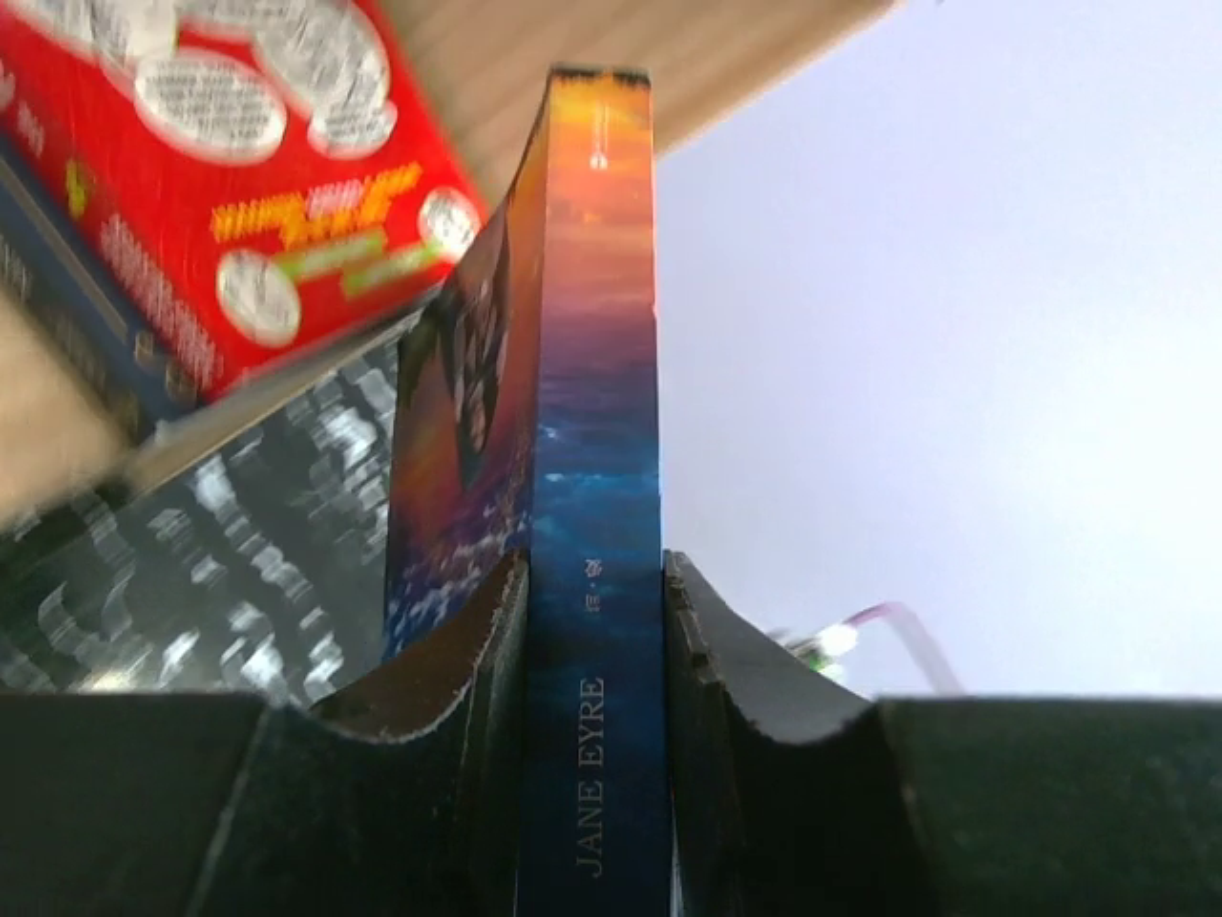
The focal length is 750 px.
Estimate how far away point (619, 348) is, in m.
0.14
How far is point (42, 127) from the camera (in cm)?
17.2
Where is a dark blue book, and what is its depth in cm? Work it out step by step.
Position in the image: (52, 272)
Edges: (34, 320), (104, 267)
Size in the image = √((104 - 34)² + (320 - 267)²) = 88 px
Actual size ≈ 2.1 cm
Depth = focal length × actual size / size in the image = 750 × 2.1 / 88 = 17.9 cm
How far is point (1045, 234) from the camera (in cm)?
59.4
